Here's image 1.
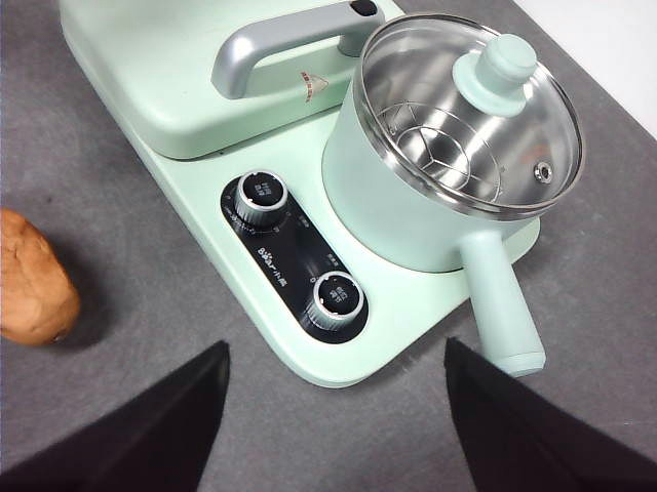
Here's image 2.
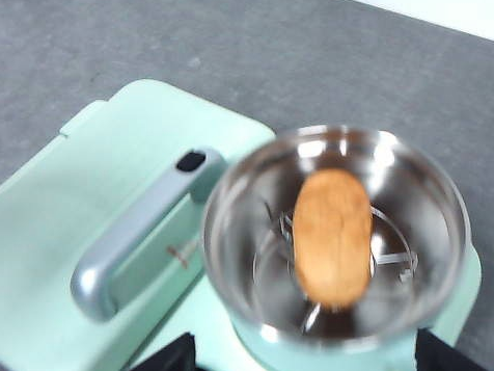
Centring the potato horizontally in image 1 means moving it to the right.
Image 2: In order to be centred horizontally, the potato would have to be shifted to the left.
